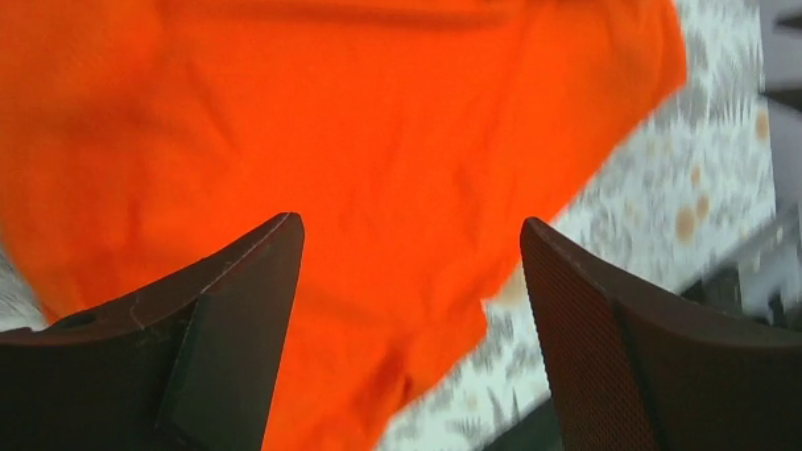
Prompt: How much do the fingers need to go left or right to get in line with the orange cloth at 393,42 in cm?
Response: 1.1 cm to the left.

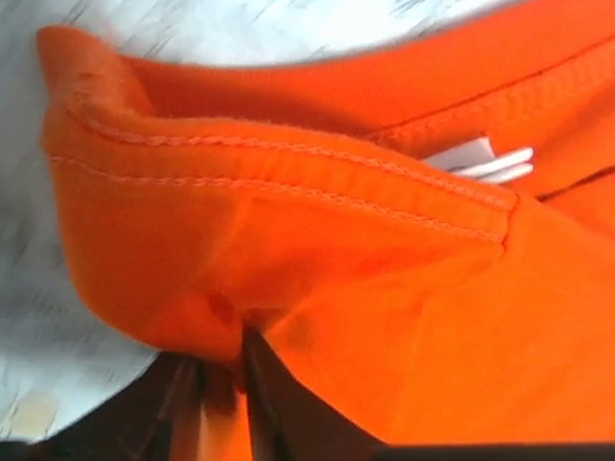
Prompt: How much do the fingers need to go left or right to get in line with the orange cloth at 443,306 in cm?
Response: 6.1 cm to the right.

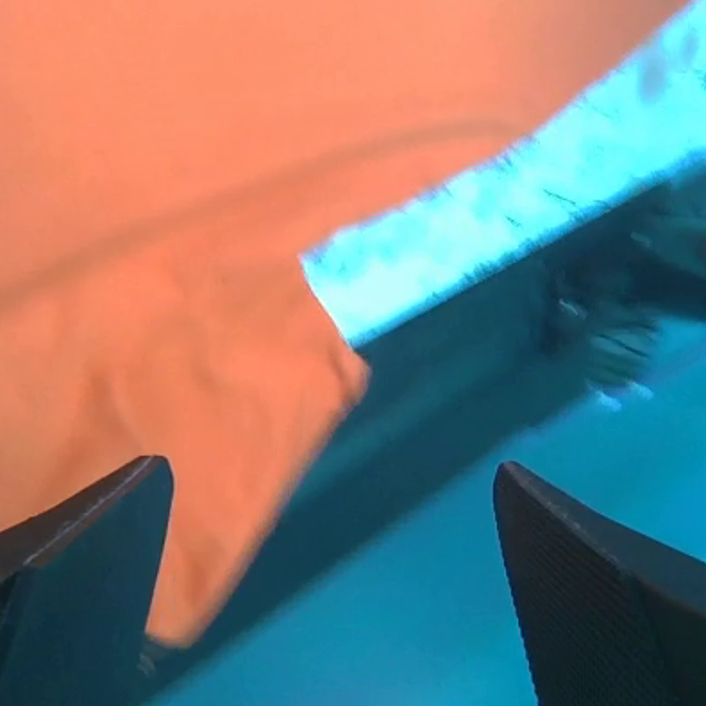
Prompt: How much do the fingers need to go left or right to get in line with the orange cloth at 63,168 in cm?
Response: 8.7 cm to the left.

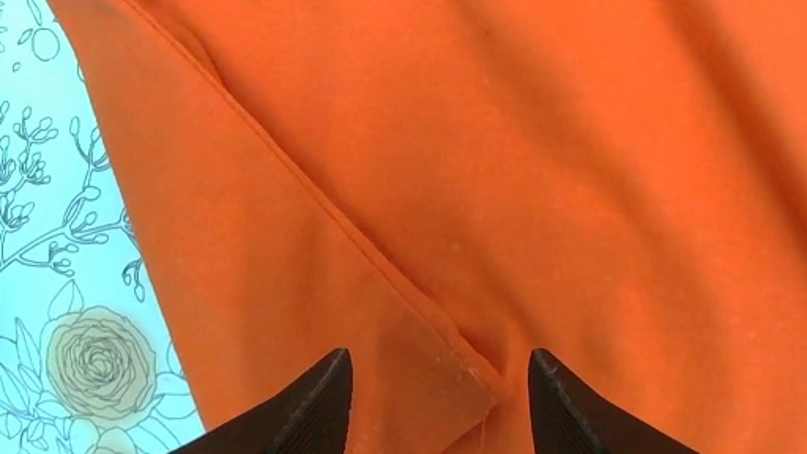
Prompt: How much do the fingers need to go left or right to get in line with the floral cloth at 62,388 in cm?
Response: 12.1 cm to the left.

